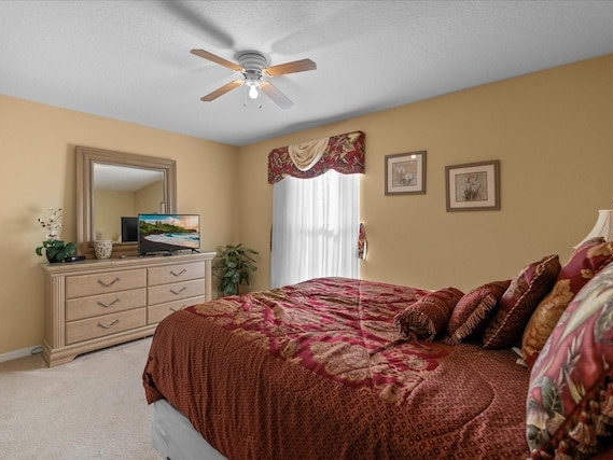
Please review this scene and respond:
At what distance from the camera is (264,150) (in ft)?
14.7

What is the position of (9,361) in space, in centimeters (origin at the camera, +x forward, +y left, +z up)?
(287, 282, -125)

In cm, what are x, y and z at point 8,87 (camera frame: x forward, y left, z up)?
(268, 264, 126)

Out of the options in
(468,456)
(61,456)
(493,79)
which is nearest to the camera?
(468,456)

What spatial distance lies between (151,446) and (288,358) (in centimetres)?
132

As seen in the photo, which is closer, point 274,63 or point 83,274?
point 274,63

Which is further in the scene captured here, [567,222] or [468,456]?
[567,222]

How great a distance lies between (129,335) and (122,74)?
2.52 m

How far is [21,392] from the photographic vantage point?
232cm

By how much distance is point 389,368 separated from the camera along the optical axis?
42.4 inches

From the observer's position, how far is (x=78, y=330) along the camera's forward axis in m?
2.88

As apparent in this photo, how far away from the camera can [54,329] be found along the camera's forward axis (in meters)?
2.75

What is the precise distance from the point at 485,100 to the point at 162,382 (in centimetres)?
321

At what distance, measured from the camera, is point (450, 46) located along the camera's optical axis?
2.13 meters

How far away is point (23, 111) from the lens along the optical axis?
9.66ft

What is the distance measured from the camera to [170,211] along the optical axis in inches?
157

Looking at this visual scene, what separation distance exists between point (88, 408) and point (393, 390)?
2.28 metres

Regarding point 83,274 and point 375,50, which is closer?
point 375,50

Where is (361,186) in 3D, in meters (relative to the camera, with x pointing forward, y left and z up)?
(3.54, -0.62, 0.49)

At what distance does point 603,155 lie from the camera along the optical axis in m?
2.25

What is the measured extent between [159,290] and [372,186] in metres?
2.66

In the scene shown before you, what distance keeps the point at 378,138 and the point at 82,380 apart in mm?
3558

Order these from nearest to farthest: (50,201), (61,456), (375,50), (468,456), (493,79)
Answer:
(468,456) < (61,456) < (375,50) < (493,79) < (50,201)
